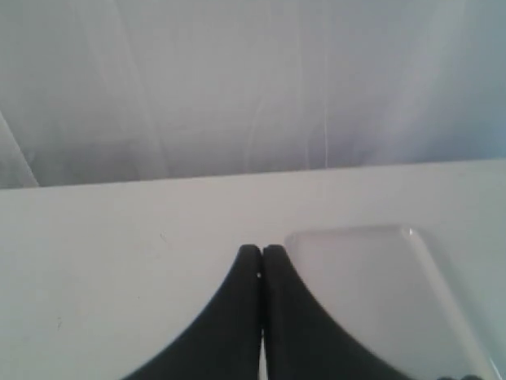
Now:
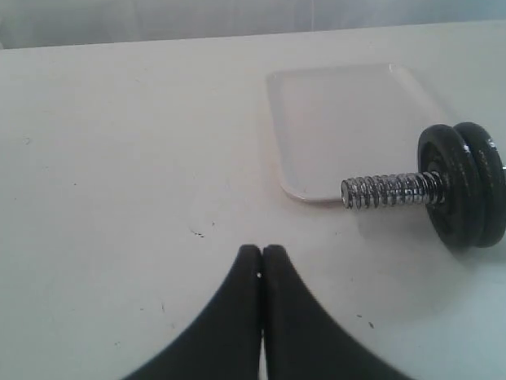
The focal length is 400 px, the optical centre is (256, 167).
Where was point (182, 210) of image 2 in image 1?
out of view
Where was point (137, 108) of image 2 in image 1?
[159, 275]
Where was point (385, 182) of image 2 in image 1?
out of view
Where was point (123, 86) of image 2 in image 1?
[147, 243]
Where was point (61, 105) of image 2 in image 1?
[89, 270]
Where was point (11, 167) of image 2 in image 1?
[43, 359]
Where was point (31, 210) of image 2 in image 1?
out of view
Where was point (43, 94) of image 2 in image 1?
[72, 253]
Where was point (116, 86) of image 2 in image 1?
[140, 242]
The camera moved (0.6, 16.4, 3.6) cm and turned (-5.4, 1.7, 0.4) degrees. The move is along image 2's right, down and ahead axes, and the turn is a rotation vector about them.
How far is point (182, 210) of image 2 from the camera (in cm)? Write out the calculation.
Same point in image 1: out of view, so can't triangulate
Depth by eye ~ 35.1 cm
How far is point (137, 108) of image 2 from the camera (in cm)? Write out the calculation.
Same point in image 1: (159, 275)
Lens distortion: small
With the camera's turn undone = (159, 275) rotated by (5.4, -1.7, -0.4) degrees = (149, 237)
Parallax in y = 237 - 108 = 129 px
Pixels from centre = 237 - 167 = 70 px
Depth = (focal length * move down - pixels from centre * move ahead) / parallax = (400 * 16.4 - 70 * 3.6) / 129 = (6560 - 252) / 129 = 6308 / 129 = 48.9 cm
